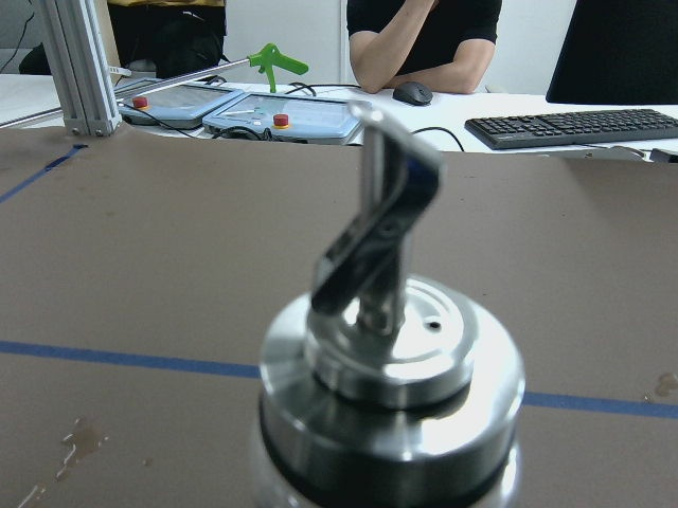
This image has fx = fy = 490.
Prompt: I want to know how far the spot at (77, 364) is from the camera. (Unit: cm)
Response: About 31.5cm

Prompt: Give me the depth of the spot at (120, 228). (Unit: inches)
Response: About 18.1in

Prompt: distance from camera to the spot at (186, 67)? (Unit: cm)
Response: About 140.1cm

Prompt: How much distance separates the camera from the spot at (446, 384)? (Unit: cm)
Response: About 9.4cm

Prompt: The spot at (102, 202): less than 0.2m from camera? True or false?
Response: False

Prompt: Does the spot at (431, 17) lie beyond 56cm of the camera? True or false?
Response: True

